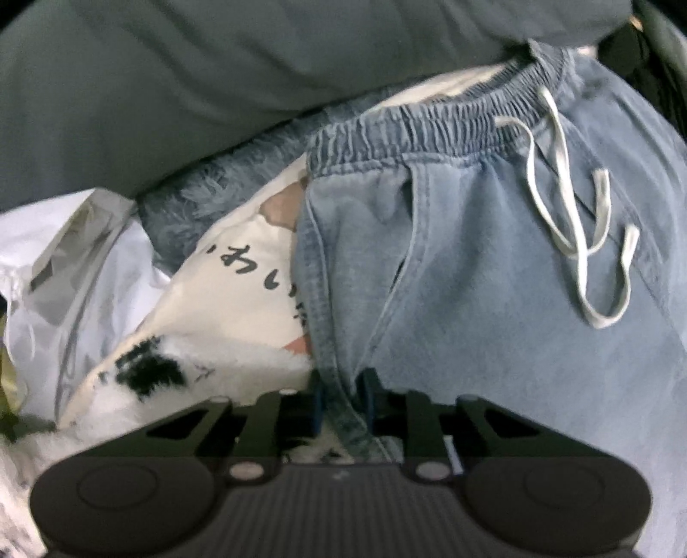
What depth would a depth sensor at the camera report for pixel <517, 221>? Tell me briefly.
Depth: 17.0 centimetres.
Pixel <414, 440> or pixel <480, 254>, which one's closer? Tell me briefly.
That would be pixel <414, 440>.
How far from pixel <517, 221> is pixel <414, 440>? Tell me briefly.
They're about 15.4 centimetres apart.
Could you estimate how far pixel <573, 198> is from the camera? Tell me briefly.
About 17.0 centimetres.
